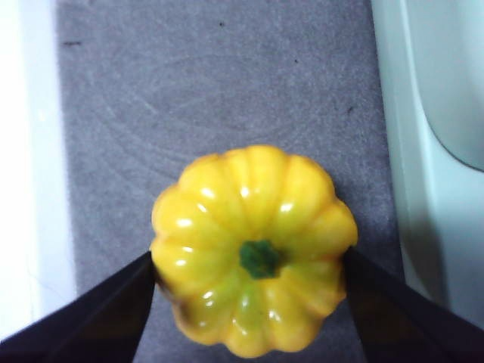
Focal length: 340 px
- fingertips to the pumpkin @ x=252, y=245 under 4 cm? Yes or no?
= Yes.
